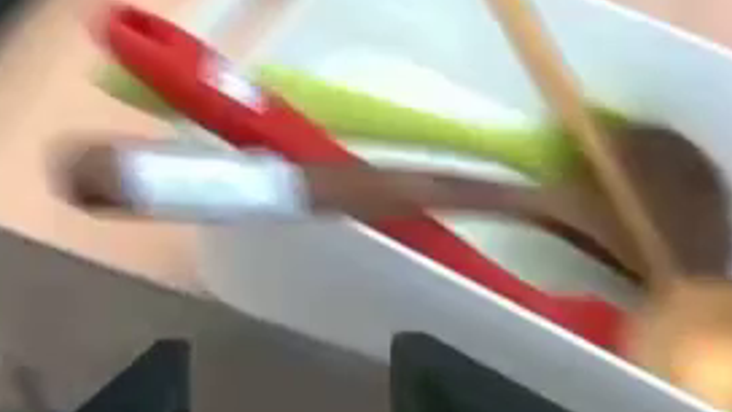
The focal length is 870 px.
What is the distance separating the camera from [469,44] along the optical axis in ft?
1.016

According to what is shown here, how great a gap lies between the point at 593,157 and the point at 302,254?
100 mm

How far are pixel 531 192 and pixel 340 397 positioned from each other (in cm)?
7.9

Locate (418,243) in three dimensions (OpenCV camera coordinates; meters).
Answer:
(0.011, 0.009, 0.213)

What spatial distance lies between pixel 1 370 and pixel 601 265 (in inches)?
6.99

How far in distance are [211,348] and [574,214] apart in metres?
0.109

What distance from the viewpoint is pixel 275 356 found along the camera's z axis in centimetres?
25.7

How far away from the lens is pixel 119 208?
0.156 m

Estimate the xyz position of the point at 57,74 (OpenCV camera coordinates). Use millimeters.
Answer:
(-113, -49, 306)

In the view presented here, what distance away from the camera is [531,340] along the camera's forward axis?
194 millimetres

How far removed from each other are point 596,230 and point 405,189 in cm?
7.4

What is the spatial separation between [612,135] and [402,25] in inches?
3.20

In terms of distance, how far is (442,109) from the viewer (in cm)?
31.3

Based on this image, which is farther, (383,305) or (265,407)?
(265,407)

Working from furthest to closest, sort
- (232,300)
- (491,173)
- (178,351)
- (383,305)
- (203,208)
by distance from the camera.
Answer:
(491,173), (232,300), (383,305), (203,208), (178,351)

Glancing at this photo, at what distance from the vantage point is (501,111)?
314 millimetres

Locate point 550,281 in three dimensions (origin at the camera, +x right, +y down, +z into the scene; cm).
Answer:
(5.2, 2.2, 26.8)

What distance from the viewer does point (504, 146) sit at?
10.35 inches

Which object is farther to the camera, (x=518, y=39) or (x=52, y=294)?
(x=518, y=39)

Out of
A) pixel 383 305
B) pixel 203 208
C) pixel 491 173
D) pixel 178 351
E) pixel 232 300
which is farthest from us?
pixel 491 173

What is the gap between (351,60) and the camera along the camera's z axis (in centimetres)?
31.9

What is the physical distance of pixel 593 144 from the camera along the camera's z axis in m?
0.265

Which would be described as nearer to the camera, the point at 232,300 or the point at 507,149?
the point at 232,300
